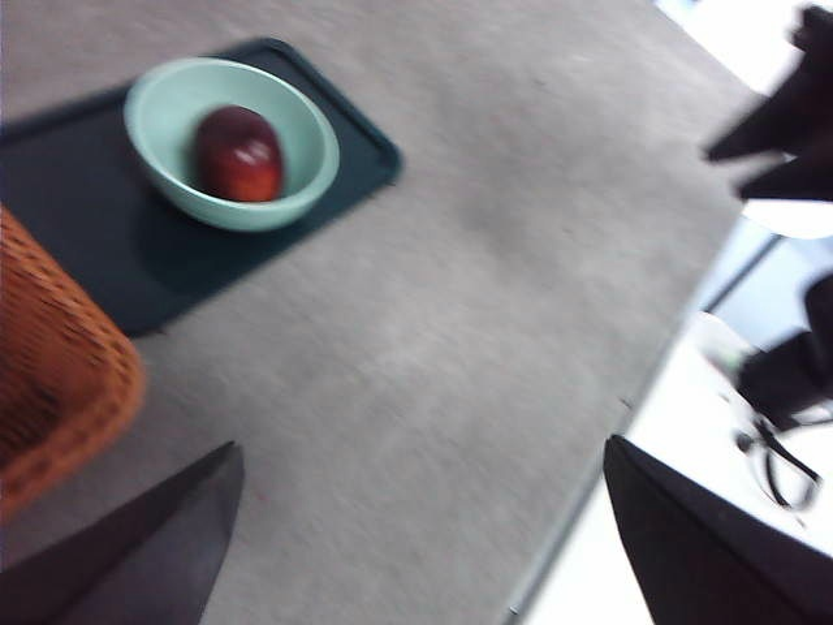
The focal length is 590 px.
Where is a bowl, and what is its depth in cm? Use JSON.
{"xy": [167, 103], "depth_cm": 37.6}
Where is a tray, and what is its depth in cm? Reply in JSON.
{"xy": [91, 249], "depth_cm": 35.5}
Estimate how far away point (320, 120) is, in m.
0.40
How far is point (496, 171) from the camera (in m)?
0.54
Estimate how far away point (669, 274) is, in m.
0.56
